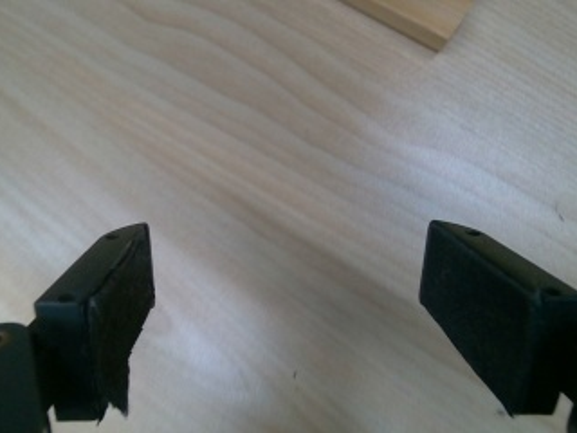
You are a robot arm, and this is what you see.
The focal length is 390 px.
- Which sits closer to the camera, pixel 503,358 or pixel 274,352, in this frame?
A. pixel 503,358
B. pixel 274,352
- A
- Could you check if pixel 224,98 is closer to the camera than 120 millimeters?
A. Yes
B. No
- B
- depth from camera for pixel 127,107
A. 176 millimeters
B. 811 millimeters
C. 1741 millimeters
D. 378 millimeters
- A
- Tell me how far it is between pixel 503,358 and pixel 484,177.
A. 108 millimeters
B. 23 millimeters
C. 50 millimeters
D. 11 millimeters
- A
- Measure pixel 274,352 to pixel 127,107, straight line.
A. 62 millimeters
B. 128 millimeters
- B
